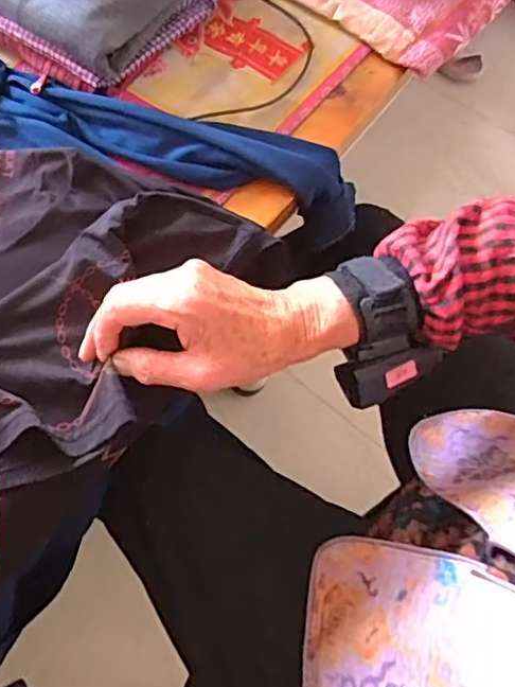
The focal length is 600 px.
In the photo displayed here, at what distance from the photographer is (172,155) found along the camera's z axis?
47.2cm

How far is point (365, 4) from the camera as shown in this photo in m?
0.550

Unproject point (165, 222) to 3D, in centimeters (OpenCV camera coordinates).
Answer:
(-7.1, -9.5, 45.2)

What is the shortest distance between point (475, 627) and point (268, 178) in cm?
31.3

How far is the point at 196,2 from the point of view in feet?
1.728

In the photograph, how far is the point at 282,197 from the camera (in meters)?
0.499

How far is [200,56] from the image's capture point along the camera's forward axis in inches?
21.26

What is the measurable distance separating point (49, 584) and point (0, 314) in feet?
0.873

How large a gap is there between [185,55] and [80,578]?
0.871 metres

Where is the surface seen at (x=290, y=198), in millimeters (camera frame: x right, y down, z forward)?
(27, -124, 500)

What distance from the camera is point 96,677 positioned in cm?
100.0

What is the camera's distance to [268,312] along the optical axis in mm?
402

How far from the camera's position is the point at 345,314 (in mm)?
410

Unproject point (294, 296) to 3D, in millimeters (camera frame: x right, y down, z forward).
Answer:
(23, -36, 419)

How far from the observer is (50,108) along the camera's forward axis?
1.574 feet

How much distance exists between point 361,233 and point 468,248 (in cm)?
31.3

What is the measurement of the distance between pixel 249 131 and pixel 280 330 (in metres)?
0.198
